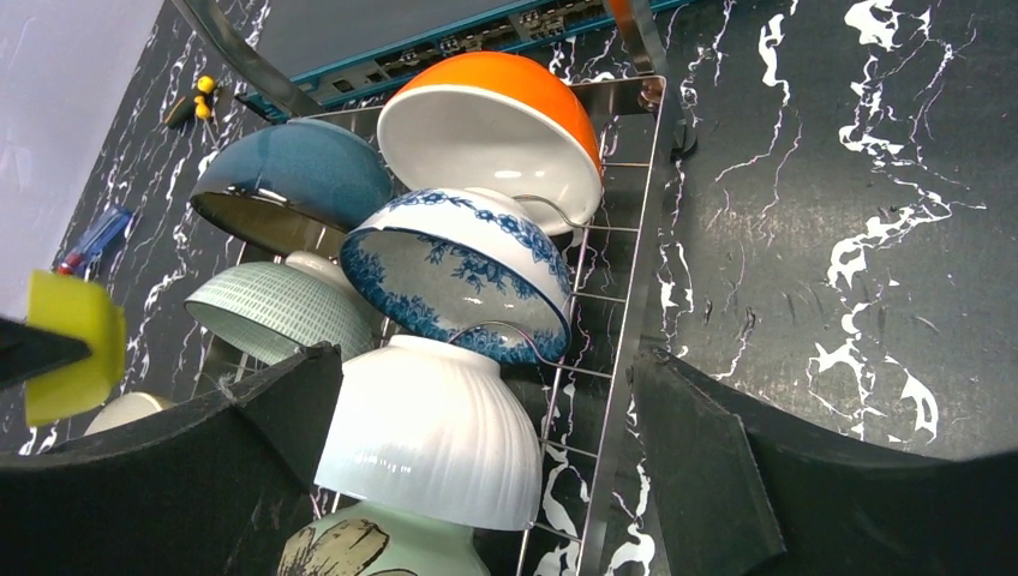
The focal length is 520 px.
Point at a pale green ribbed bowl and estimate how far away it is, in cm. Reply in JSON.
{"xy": [270, 309], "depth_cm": 26.7}
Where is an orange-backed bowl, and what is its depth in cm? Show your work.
Position in the image: (485, 126)
Endpoints: (385, 106), (597, 148)
Size in pixels = sqrt((597 - 385)^2 + (148 - 106)^2) = 216 px
True size: about 10.0 cm
Depth = focal length * true size / size in pixels = 520 * 10.0 / 216 = 24.1 cm
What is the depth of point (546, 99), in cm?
22.7
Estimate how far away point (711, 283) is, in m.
0.29
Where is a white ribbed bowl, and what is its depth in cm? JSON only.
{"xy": [432, 453], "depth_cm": 19.0}
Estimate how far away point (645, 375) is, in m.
0.14
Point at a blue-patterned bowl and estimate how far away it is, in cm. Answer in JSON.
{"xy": [450, 261], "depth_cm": 29.6}
